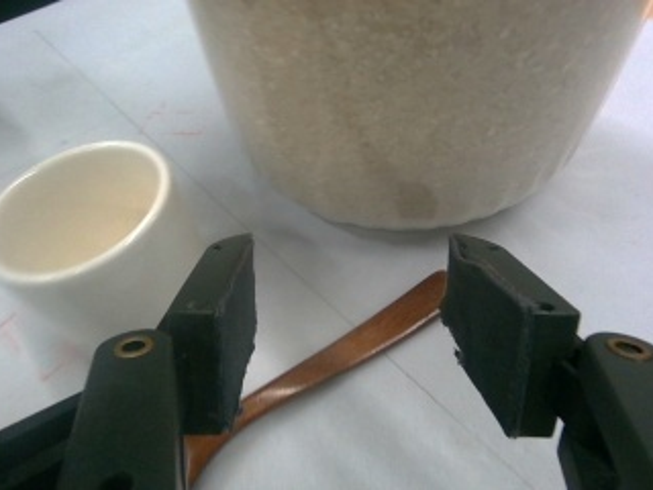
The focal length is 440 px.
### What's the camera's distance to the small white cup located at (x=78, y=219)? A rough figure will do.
About 7in.

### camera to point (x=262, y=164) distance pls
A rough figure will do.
About 8in.

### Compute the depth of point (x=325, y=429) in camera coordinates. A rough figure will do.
About 6in.

